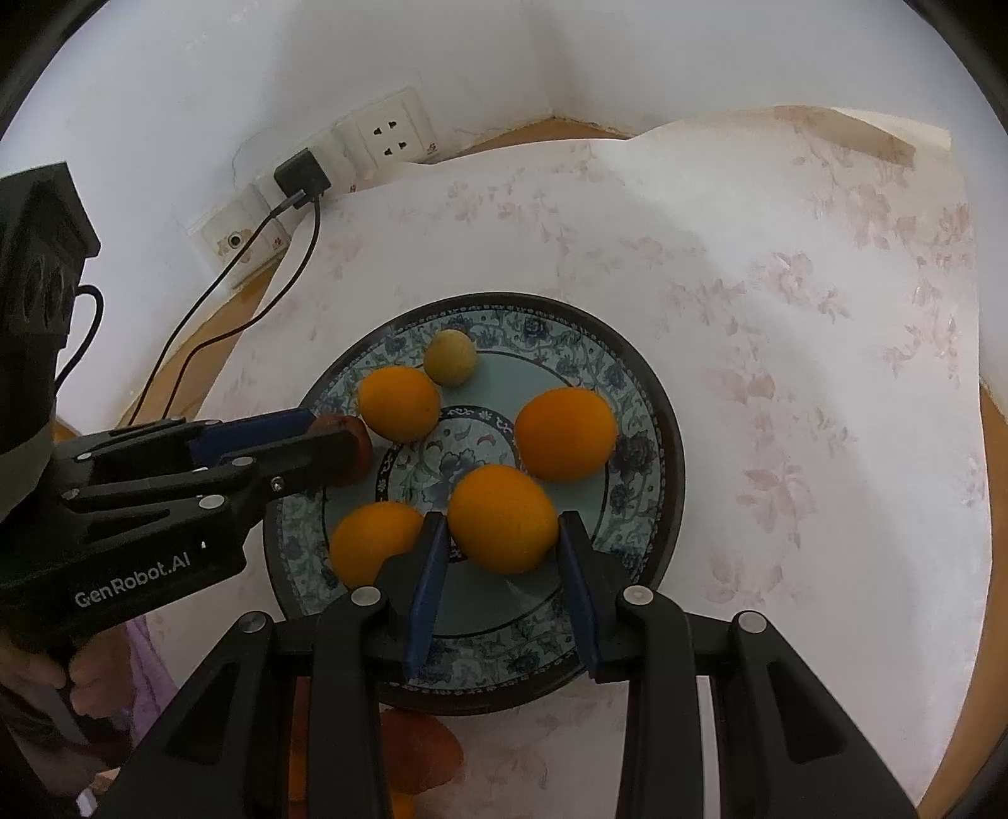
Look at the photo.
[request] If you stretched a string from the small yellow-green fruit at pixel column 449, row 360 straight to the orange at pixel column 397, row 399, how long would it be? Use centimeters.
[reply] approx. 2.9 cm
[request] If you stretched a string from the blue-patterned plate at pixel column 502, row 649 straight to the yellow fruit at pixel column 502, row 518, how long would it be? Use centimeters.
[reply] approx. 4.8 cm
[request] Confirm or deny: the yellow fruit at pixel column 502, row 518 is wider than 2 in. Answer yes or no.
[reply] no
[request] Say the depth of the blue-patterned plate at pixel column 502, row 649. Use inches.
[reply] approx. 4.4 in
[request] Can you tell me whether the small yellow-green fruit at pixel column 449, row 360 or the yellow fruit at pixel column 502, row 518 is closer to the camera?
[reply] the yellow fruit
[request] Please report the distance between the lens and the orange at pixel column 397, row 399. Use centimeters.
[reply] approx. 14.6 cm
